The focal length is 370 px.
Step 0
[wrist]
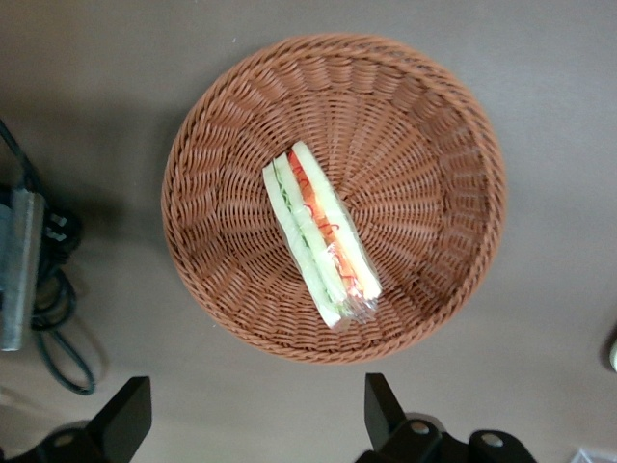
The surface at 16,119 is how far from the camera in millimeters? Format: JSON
{"result_mm": 342}

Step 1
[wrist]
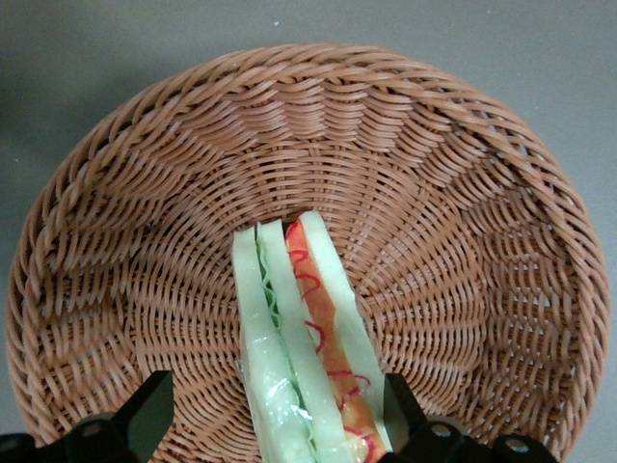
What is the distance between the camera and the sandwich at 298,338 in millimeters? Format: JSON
{"result_mm": 155}

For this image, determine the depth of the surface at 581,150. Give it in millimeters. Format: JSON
{"result_mm": 220}

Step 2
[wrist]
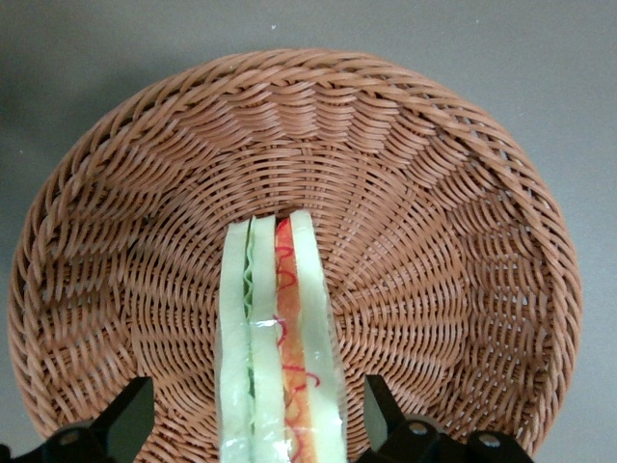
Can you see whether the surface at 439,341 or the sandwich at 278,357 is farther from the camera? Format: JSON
{"result": "surface at 439,341"}

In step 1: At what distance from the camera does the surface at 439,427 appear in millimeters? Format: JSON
{"result_mm": 104}

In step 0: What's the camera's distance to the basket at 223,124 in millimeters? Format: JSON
{"result_mm": 313}

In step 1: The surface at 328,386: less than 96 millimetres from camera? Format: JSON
{"result": false}

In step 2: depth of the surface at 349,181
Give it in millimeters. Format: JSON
{"result_mm": 216}

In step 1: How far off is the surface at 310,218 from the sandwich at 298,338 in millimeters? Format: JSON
{"result_mm": 60}

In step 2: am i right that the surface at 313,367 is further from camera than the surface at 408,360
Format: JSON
{"result": false}

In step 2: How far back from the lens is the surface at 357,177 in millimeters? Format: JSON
{"result_mm": 216}

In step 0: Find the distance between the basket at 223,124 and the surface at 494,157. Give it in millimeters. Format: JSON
{"result_mm": 225}

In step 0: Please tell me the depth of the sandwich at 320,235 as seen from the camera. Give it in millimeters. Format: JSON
{"result_mm": 279}

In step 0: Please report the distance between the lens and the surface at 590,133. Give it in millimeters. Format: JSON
{"result_mm": 349}

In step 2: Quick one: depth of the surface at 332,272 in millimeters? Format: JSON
{"result_mm": 223}

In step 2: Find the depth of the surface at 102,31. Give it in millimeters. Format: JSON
{"result_mm": 207}

